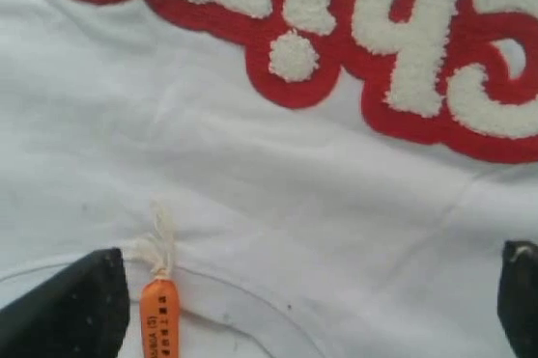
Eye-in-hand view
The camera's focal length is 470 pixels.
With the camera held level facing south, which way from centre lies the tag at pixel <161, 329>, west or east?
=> East
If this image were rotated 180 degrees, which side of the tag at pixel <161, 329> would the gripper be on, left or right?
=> Left
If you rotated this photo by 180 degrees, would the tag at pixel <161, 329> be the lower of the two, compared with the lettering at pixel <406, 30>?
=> No
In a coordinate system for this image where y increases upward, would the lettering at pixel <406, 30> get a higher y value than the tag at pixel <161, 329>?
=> Yes
